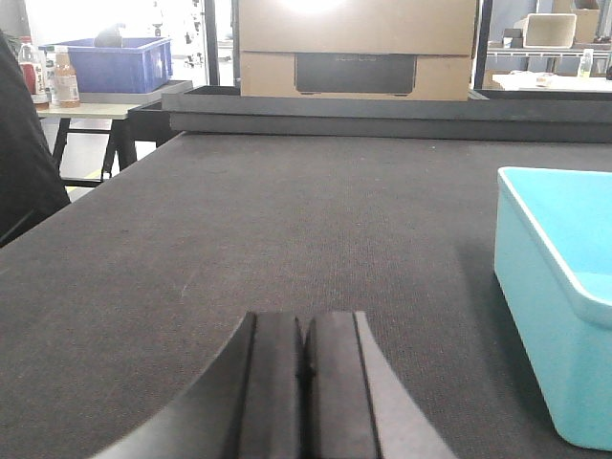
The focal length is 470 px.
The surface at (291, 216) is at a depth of 60.6 centimetres.
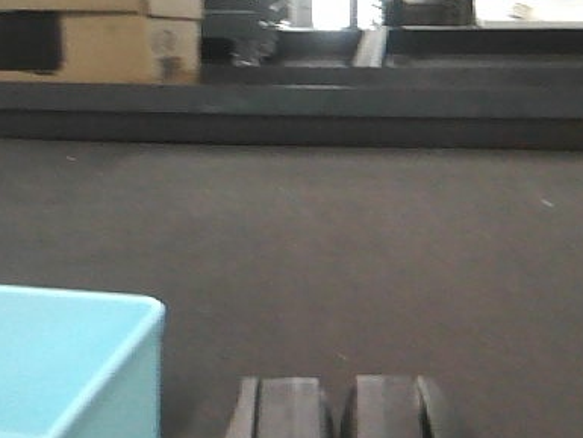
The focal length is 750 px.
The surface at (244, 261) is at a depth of 69.2 centimetres.
